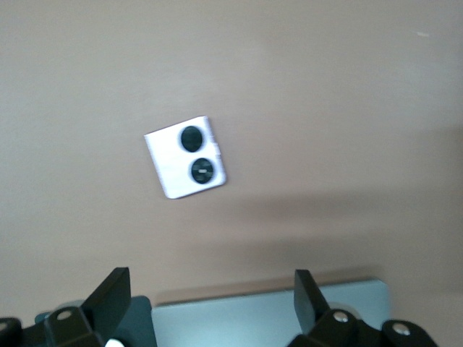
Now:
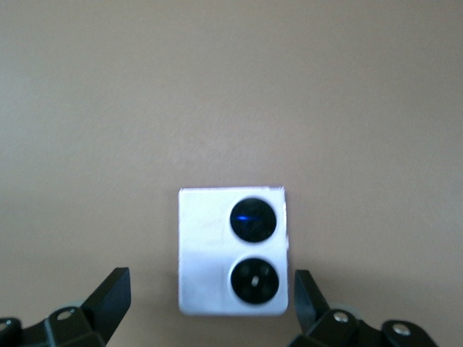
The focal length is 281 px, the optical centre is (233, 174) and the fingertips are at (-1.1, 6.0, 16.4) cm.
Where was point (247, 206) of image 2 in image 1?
[187, 132]
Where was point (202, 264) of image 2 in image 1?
[172, 171]
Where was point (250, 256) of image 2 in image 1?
[196, 159]
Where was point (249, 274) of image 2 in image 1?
[198, 168]
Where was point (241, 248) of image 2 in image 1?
[190, 156]
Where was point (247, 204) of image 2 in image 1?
[187, 131]
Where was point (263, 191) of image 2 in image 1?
[194, 122]
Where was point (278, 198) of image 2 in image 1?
[202, 123]
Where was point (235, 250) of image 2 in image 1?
[187, 158]
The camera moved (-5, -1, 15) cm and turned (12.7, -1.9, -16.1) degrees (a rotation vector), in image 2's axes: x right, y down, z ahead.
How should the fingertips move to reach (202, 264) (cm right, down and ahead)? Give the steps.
Match in image 1: (172, 171)
Lens distortion: small
With the camera's turn undone = (172, 171) rotated by (-12.7, 1.9, 16.1) degrees = (175, 217)
Parallax in y = 217 - 264 = -47 px
Pixels from centre = 217 - 174 = 43 px
Depth = (focal length * move down - pixels from centre * move ahead) / parallax = (281 * (-1) - 43 * 15) / (-47) = (-281 - 645) / (-47) = -926 / (-47) = 19.7 cm
Right of the camera = (x - centre x) * depth / focal length = (202 - 233) * 19.7 / 281 = -2.2 cm
Down from the camera = (y - centre y) * depth / focal length = (264 - 174) * 19.7 / 281 = 6.3 cm
From the fingertips = (right, down, depth) - fingertips = (-2.2, 6.3, 19.7) - (-1.1, 6.0, 16.4) = (-1.1, 0.3, 3.3) cm
If I closed now, would that point be between the fingertips? no
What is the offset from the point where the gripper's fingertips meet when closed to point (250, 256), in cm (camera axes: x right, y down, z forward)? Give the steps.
Match in image 1: (196, 159)
Lens distortion: small
With the camera's turn undone = (196, 159) rotated by (-12.7, 1.9, 16.1) degrees = (202, 212)
Parallax in x = 202 - 250 = -48 px
Pixels from centre = 202 - 233 = -31 px
Depth = (focal length * move right - pixels from centre * move ahead) / parallax = (281 * (-5) - (-31) * 15) / (-48) = (-1405 - (-465)) / (-48) = -940 / (-48) = 19.6 cm
Right of the camera = (x - centre x) * depth / focal length = (250 - 233) * 19.6 / 281 = 1.2 cm
Down from the camera = (y - centre y) * depth / focal length = (256 - 174) * 19.6 / 281 = 5.7 cm
From the fingertips = (right, down, depth) - fingertips = (1.2, 5.7, 19.6) - (-1.1, 6.0, 16.4) = (2.3, -0.3, 3.2) cm
If I closed now, would that point be between the fingertips? no
